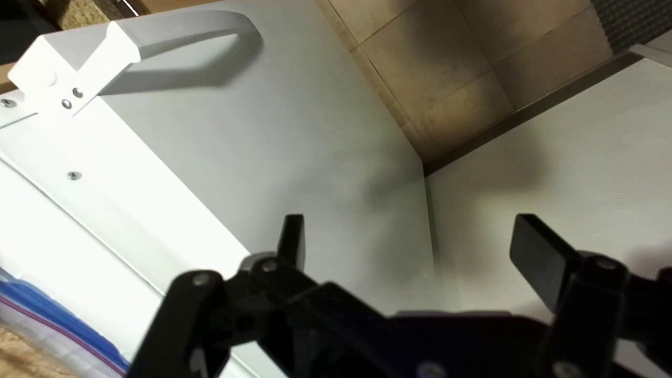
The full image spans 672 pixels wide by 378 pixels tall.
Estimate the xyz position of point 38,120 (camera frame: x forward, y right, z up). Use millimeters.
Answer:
(383, -299, 69)

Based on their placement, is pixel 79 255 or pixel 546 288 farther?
pixel 79 255

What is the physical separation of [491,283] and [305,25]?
0.82m

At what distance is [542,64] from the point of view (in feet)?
4.58

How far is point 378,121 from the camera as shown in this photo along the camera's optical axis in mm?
1225

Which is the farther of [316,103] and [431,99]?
[431,99]

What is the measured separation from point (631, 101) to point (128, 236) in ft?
4.41

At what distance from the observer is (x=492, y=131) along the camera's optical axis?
148.8 centimetres

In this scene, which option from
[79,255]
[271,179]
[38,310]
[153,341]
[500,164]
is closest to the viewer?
[153,341]

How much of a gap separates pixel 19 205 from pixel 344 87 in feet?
2.74

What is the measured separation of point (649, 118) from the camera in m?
1.03

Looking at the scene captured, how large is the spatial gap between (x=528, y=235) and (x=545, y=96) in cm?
152.3

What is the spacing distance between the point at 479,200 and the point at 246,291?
1190 millimetres

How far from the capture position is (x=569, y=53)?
4.489 feet

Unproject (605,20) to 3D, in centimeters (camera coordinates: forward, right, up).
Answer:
(130.7, 90.4, 57.4)

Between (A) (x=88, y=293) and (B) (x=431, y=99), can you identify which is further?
(B) (x=431, y=99)

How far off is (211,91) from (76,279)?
0.27 metres

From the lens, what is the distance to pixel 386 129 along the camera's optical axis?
1.25 meters

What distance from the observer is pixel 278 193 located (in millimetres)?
529

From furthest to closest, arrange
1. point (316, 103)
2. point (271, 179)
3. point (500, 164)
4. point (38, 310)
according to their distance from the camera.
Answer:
1. point (500, 164)
2. point (316, 103)
3. point (271, 179)
4. point (38, 310)

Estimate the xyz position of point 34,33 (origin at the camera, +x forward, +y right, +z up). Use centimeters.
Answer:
(59.7, -47.0, 24.3)

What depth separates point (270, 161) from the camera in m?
0.55

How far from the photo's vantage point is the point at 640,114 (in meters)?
1.07
